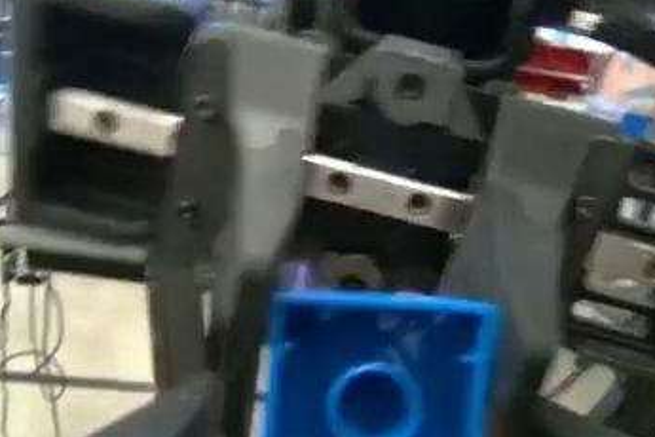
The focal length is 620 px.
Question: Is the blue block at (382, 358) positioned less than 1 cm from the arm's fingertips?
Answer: No.

